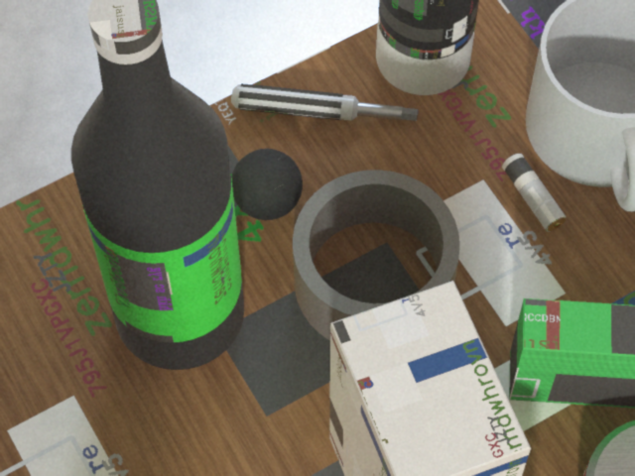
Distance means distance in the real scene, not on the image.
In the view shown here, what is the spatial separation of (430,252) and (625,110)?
0.157 meters

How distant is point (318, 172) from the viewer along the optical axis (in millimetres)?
1000

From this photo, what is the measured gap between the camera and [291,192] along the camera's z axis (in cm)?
95.8

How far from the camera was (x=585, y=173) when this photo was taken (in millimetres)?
984

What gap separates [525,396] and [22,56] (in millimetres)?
1208

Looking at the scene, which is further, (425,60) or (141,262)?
(425,60)

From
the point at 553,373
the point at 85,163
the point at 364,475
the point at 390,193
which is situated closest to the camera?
the point at 85,163

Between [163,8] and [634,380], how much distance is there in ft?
4.068

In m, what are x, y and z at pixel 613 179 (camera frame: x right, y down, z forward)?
(0.176, -0.034, 0.972)

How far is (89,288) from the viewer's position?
0.965 m

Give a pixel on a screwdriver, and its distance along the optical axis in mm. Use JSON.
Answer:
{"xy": [313, 103], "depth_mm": 1005}

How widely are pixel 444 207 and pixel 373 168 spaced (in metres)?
0.082

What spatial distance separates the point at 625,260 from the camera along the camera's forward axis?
0.972m

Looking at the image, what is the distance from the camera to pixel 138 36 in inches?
26.97

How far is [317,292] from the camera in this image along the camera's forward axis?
0.910 metres

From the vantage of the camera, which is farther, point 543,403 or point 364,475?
point 543,403

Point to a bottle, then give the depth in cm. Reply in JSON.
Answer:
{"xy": [158, 196], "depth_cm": 76.8}

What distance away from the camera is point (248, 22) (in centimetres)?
201.2

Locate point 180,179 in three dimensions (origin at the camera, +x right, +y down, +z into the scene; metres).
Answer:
(-0.064, -0.027, 0.767)
